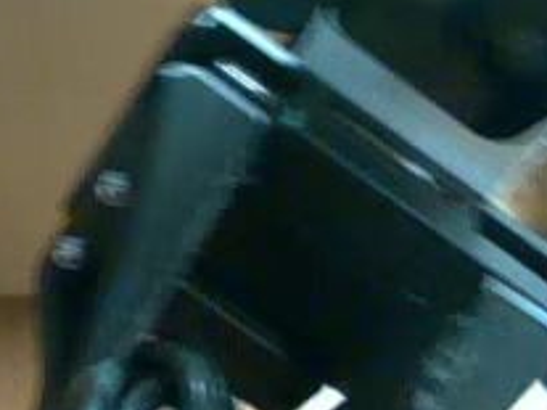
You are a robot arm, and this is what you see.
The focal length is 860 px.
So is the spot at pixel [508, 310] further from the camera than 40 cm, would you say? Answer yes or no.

no

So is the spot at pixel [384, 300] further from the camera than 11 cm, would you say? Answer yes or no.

yes

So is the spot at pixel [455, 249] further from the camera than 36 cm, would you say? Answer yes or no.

no

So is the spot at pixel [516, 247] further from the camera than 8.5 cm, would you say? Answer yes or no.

yes

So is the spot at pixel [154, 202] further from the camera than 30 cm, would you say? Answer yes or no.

no

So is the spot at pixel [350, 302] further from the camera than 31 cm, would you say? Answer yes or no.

no

